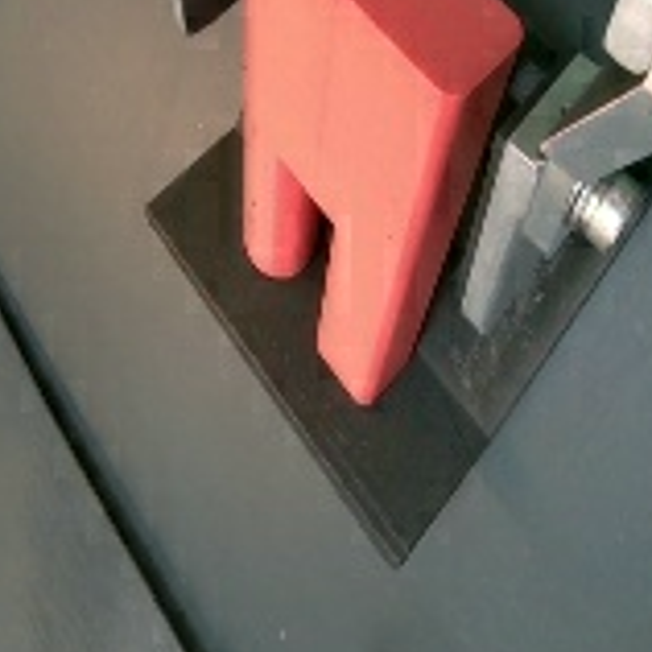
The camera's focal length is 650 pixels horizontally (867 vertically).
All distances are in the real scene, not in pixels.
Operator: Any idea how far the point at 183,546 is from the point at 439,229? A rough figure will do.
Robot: 19 centimeters
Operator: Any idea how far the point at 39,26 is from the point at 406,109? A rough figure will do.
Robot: 24 centimeters
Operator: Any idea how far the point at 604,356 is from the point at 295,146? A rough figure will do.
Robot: 10 centimeters
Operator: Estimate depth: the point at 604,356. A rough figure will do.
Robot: 18 centimeters
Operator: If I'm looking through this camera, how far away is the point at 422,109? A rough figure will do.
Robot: 11 centimeters
